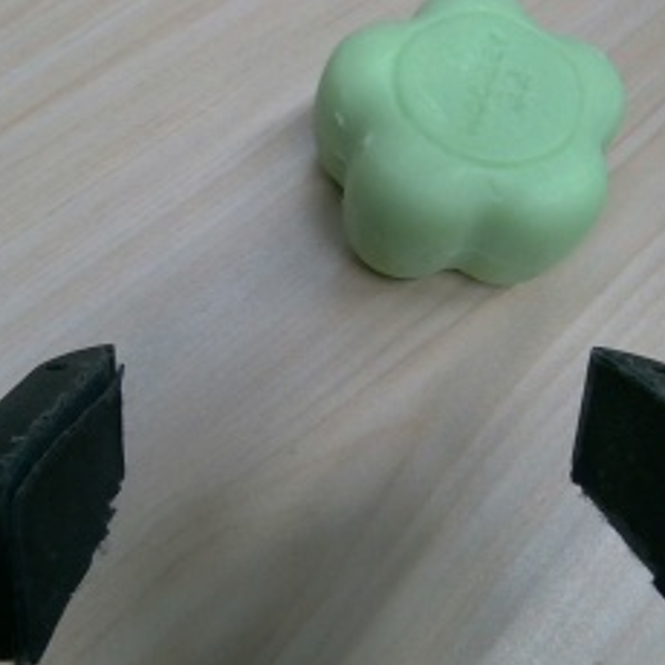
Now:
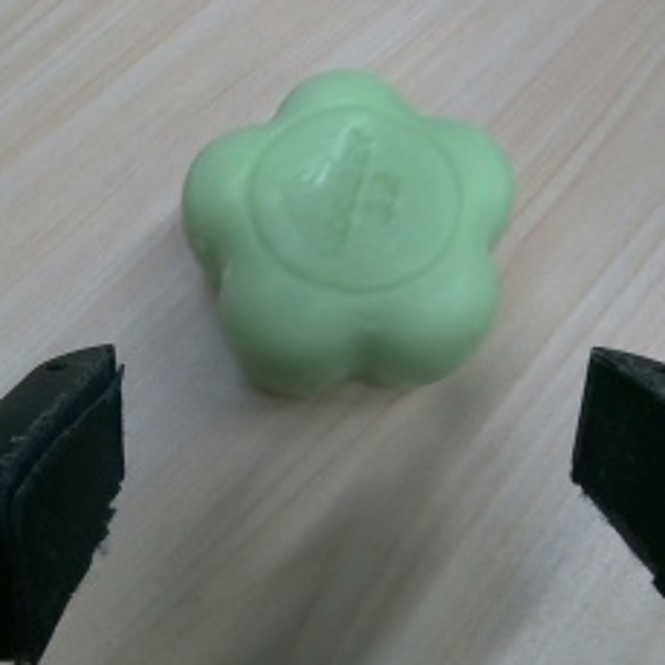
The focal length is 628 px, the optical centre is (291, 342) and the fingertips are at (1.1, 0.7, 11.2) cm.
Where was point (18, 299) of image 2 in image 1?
[138, 170]
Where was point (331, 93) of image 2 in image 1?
[469, 1]
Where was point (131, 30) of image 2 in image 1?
out of view
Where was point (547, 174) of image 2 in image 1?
[633, 125]
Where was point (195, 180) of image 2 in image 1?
[339, 61]
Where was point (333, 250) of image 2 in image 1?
[470, 128]
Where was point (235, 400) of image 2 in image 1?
[339, 279]
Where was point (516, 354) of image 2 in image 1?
[597, 275]
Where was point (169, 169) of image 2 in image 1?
[287, 74]
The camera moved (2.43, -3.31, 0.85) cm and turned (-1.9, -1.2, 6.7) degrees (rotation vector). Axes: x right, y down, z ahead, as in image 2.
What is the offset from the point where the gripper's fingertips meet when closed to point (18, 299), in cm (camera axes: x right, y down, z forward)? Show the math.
Match in image 1: (138, 170)
Lens distortion: small
Without the rotation = (138, 170) rotated by (1.9, 1.2, -6.7) degrees = (130, 167)
Disparity in y = 167 - 299 = -132 px
Pixels from centre = 167 - 342 = -175 px
Depth = (focal length * move down - pixels from centre * move ahead) / disparity = (628 * (-3.31) - (-175) * 0.85) / (-132) = (-2078.68 - (-148.75)) / (-132) = -1929.93 / (-132) = 14.6 cm
Right of the camera = (x - centre x) * depth / focal length = (18 - 291) * 14.6 / 628 = -6.3 cm
Down from the camera = (y - centre y) * depth / focal length = (299 - 342) * 14.6 / 628 = -1.0 cm
From the fingertips = (right, down, depth) - fingertips = (-6.3, -1.0, 14.6) - (1.1, 0.7, 11.2) = (-7.4, -1.7, 3.4) cm
Is that point where the fingertips would close? no
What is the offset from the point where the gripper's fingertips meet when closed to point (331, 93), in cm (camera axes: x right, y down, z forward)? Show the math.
Match in image 1: (469, 1)
Lens distortion: small
Without the rotation = (469, 1) rotated by (1.9, 1.2, -6.7) degrees = (443, -48)
Disparity in y = -48 - 93 = -141 px
Pixels from centre = -48 - 342 = -390 px
Depth = (focal length * move down - pixels from centre * move ahead) / disparity = (628 * (-3.31) - (-390) * 0.85) / (-141) = (-2078.68 - (-331.5)) / (-141) = -1747.18 / (-141) = 12.4 cm
Right of the camera = (x - centre x) * depth / focal length = (331 - 291) * 12.4 / 628 = 0.8 cm
Down from the camera = (y - centre y) * depth / focal length = (93 - 342) * 12.4 / 628 = -4.9 cm
From the fingertips = (right, down, depth) - fingertips = (0.8, -4.9, 12.4) - (1.1, 0.7, 11.2) = (-0.3, -5.6, 1.2) cm
Is that point where the fingertips would close? no
